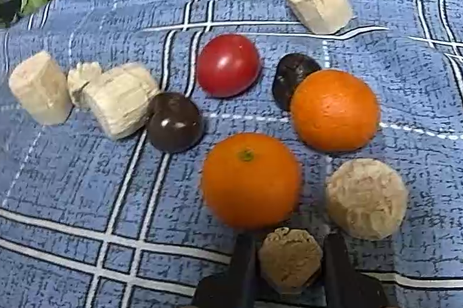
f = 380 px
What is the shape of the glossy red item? The glossy red item is round.
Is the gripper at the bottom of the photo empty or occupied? Occupied, with a tan piece between its fingers.
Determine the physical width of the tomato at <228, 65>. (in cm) 3.1 cm
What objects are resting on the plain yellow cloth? The cloth is not plain yellow; it is blue with white and dark lines, and fruit-like items and pale chunks rest on it.
